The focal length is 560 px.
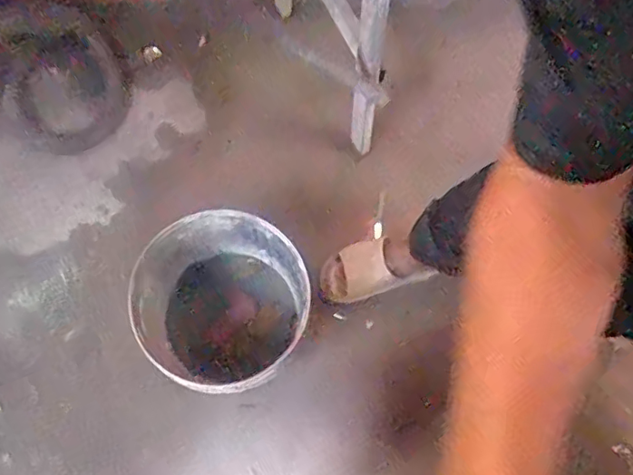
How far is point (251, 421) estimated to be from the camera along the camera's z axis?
1157 millimetres

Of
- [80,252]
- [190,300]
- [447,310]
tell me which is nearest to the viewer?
[190,300]

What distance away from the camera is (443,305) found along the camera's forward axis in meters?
1.223

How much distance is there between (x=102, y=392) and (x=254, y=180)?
82.7cm

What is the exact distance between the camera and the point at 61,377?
1192 millimetres

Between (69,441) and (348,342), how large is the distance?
628 mm

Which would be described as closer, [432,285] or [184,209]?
[432,285]

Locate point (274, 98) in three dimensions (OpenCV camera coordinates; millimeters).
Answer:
(-125, -408, 1645)

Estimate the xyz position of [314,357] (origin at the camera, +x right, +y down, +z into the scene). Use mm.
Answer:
(-6, 257, 1205)

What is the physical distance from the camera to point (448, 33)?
1.352m

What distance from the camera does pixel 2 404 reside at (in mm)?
1168

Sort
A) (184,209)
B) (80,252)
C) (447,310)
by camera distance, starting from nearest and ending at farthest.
1. (447,310)
2. (80,252)
3. (184,209)

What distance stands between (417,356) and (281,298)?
1.035 feet

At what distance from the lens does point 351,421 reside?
3.870 feet

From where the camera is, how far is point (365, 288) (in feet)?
4.044

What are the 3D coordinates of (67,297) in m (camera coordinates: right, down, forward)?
(-0.553, 0.134, 1.228)

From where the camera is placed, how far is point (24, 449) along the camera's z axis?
1.150m

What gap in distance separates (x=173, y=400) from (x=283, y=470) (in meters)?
0.279

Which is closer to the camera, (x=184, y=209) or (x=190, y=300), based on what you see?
(x=190, y=300)

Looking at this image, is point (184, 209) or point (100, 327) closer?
point (100, 327)

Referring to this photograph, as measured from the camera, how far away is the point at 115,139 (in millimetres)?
1263

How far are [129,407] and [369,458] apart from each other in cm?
52.5

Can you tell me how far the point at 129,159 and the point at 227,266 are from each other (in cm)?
42.0
